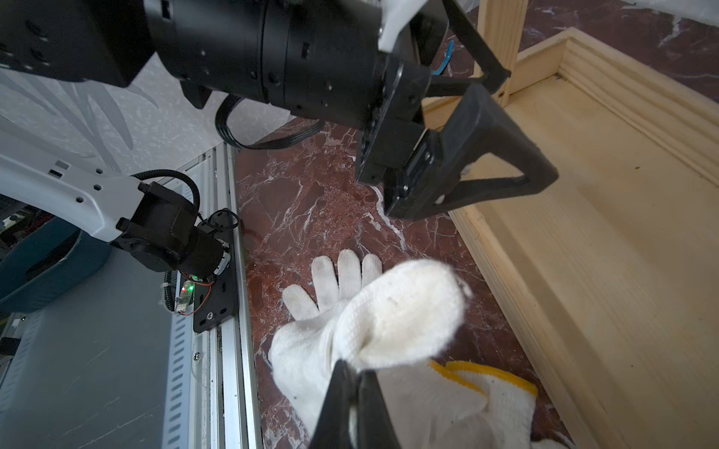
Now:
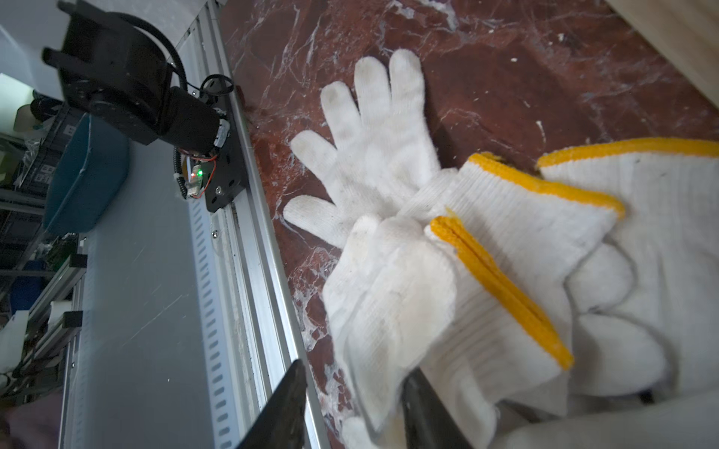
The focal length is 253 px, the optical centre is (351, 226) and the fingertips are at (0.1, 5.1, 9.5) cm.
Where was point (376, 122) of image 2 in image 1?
[349, 297]
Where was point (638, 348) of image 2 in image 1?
out of view
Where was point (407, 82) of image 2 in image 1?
[372, 278]
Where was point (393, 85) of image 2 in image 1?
[363, 277]
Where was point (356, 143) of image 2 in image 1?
[333, 309]
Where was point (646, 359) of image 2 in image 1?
out of view
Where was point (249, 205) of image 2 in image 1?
[235, 335]
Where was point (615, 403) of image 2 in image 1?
out of view
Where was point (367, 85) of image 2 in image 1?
[346, 268]
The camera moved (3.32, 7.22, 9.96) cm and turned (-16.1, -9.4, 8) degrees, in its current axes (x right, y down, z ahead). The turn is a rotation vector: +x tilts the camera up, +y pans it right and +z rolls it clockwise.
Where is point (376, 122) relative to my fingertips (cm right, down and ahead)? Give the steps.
In image 1: (349, 297)
Lens distortion: small, but non-square pixels can throw off triangulation
Depth ≈ 20.5 cm
Right of the camera ≈ 2.1 cm
Down from the camera ≈ -7.8 cm
Offset = (right, down, depth) − fingertips = (2.1, -7.8, 20.5) − (0.1, 5.1, 9.5) = (2.0, -12.9, 11.0) cm
Is that point where the fingertips would close? no
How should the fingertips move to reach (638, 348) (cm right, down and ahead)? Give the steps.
In image 1: out of view, so can't triangulate
Depth ≈ 9.8 cm
Right of the camera ≈ 11.2 cm
Down from the camera ≈ 4.4 cm
Offset = (right, down, depth) − fingertips = (11.2, 4.4, 9.8) − (0.1, 5.1, 9.5) = (11.1, -0.7, 0.3) cm
Is that point where the fingertips would close? no
